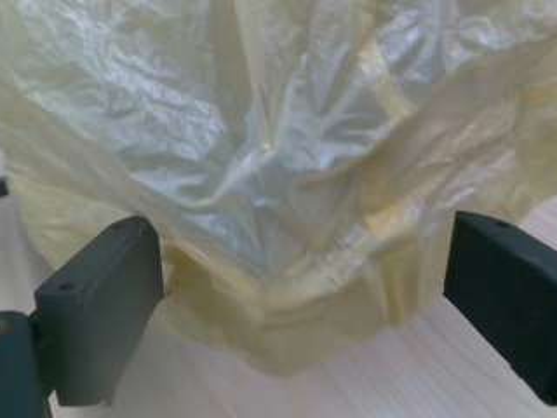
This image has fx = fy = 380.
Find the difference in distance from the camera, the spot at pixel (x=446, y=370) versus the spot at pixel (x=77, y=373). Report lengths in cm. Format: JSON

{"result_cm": 17.1}

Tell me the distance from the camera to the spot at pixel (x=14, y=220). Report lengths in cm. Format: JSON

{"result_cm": 33.6}

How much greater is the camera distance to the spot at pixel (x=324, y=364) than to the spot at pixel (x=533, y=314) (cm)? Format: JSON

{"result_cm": 16.8}

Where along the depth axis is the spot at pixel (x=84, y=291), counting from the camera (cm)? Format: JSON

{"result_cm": 6.4}

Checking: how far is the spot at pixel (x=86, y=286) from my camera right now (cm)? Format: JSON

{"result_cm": 6.5}

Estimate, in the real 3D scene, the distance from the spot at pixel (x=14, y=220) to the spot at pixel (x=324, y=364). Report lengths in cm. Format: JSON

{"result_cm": 29.8}

